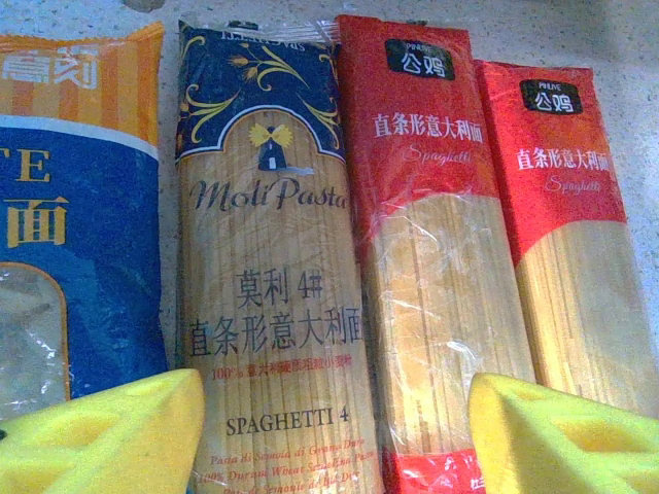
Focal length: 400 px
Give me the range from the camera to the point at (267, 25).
~202 millimetres
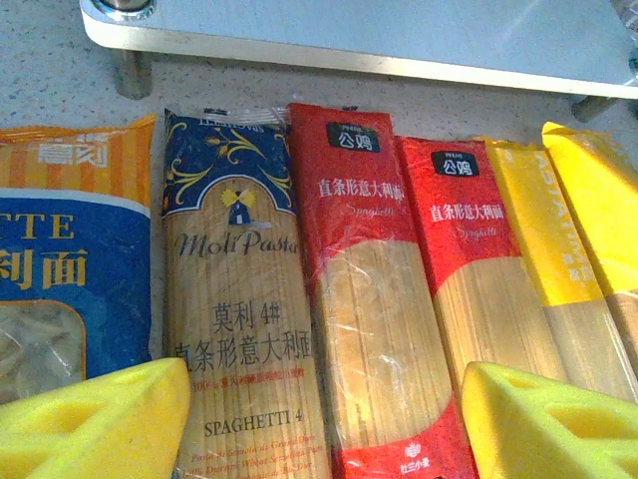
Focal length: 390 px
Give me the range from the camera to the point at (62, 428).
~71 millimetres
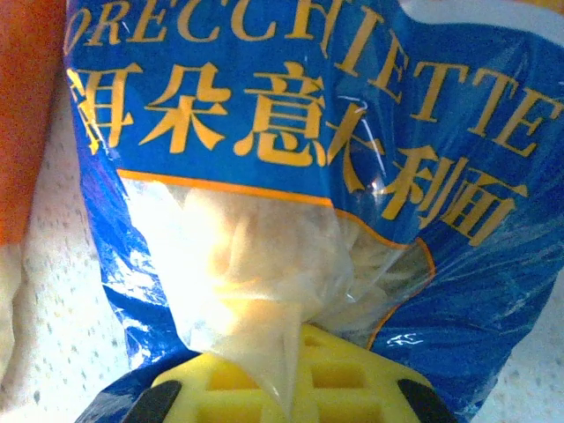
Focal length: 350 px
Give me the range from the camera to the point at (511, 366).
~125 millimetres
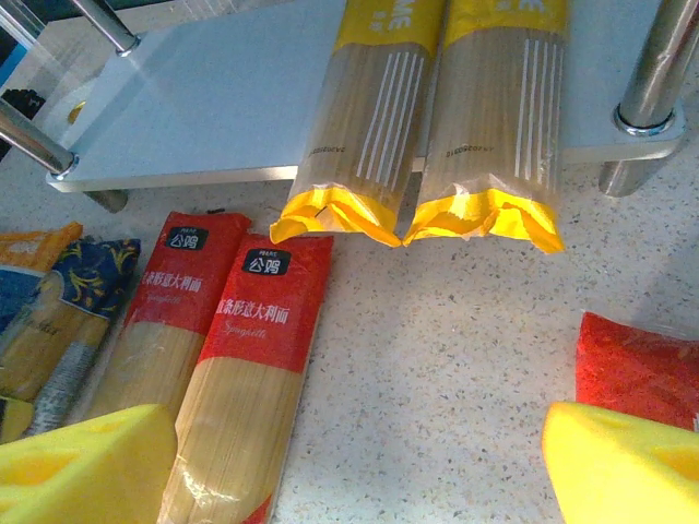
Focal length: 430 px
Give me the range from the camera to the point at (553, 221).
~211 millimetres
